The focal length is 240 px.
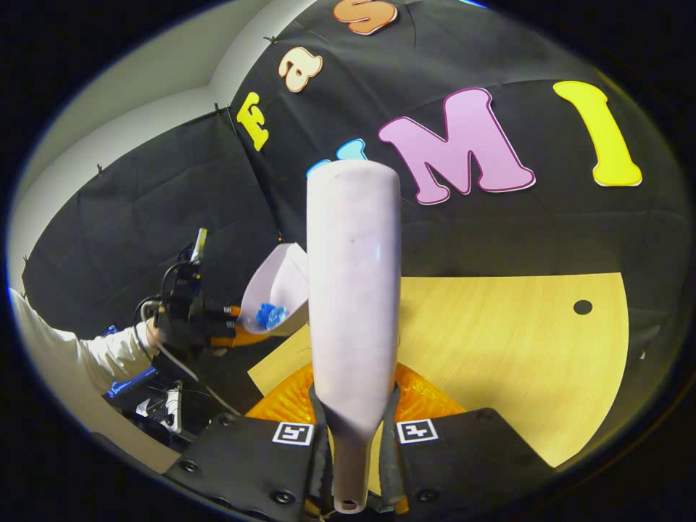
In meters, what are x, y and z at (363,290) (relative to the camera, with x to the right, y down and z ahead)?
(0.006, 0.012, 0.084)

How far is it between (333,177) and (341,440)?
0.145 m

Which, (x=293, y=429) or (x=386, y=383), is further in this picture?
(x=386, y=383)

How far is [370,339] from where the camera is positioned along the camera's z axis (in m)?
0.085

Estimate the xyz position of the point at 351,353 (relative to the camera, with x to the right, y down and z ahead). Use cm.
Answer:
(0.1, 4.1, 8.5)

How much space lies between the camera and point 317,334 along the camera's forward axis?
0.089 m

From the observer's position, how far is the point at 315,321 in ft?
0.294

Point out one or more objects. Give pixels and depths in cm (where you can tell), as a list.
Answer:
- sleeve [99,355]
- desktop [506,362]
- broom [353,290]: 8.3 cm

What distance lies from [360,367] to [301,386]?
4.0 centimetres

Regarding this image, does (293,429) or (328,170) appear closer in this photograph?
(293,429)

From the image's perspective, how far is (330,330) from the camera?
0.086 metres

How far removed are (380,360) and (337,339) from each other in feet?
0.070

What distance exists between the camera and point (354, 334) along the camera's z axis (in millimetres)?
84

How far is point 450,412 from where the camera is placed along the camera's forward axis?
7.1 centimetres

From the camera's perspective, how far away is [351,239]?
0.082 m

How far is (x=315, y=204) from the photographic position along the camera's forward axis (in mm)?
86
